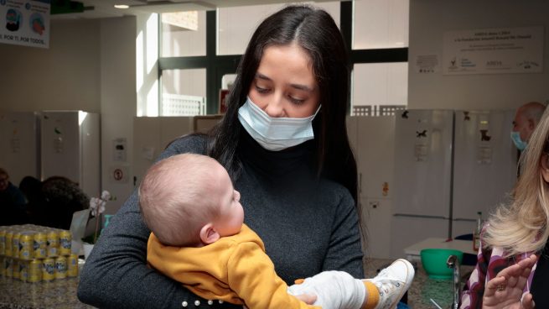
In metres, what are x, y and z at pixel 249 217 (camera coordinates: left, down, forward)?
(0.05, 0.13, 1.35)

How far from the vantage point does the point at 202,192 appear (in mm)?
1199

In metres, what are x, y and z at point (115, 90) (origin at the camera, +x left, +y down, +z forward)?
(2.05, -0.83, 8.41)

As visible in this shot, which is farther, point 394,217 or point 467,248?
point 394,217

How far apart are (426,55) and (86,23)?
4.59 m

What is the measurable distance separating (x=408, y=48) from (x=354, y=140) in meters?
1.19

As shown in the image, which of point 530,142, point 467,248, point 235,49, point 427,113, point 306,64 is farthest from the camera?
point 235,49

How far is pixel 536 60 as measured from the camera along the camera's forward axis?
6.61m

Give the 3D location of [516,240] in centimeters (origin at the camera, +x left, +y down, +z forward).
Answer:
(-64, 23, 174)

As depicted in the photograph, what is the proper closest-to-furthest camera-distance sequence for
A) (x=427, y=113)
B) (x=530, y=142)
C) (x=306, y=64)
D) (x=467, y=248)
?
(x=306, y=64) → (x=530, y=142) → (x=467, y=248) → (x=427, y=113)

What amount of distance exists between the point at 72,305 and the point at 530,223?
1.94 m

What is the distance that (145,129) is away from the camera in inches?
306

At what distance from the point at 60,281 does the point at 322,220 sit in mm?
2223

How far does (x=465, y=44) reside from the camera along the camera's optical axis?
6.90 meters

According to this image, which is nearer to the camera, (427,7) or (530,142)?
(530,142)

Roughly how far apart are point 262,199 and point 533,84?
5.93 metres

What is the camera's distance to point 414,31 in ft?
23.2

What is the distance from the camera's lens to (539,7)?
259 inches

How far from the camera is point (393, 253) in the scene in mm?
6766

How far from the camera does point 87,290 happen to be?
44.2 inches

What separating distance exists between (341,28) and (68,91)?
391 cm

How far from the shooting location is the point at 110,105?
8.47m
